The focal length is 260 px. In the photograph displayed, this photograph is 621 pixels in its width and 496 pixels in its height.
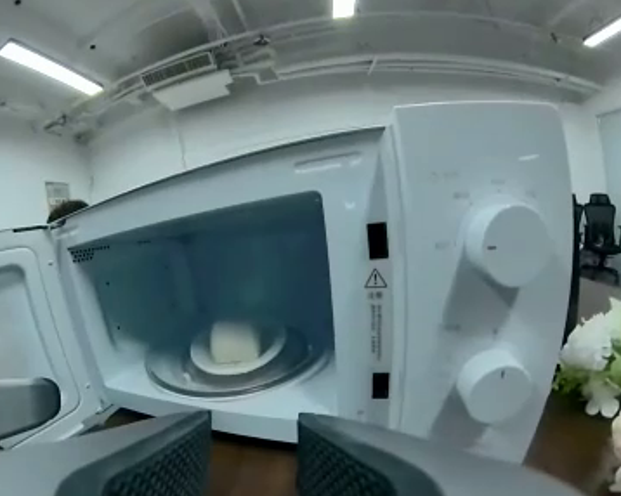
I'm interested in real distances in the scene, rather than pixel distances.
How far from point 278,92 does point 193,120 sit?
1235 mm

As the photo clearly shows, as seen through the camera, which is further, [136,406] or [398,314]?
[136,406]

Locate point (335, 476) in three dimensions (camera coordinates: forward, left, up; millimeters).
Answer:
(69, -12, -75)

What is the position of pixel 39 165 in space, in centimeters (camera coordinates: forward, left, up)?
(250.1, 371.0, 136.7)

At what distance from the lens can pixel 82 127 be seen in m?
3.021

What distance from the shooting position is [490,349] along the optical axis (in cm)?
12.8

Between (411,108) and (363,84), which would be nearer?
(411,108)

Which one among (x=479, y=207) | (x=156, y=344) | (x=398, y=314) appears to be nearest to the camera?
(x=479, y=207)

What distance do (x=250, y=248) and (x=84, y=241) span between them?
29.5cm

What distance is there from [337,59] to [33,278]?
357.8 centimetres

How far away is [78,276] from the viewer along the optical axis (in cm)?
22.7

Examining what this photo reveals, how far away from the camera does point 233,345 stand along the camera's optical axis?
27.6cm

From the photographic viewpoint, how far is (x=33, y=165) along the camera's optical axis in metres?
2.427

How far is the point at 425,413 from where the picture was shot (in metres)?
0.139

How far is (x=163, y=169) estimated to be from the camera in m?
3.354

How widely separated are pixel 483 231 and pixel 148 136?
4327mm

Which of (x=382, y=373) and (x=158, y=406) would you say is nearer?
(x=382, y=373)

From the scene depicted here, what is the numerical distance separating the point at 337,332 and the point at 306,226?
0.287 meters

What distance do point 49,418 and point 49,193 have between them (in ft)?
14.454

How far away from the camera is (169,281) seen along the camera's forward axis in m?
0.419

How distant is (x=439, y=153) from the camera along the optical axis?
125 millimetres

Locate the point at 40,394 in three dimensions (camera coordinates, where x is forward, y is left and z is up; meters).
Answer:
(0.080, 0.142, -0.075)

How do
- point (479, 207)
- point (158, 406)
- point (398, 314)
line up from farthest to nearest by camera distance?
point (158, 406) → point (398, 314) → point (479, 207)
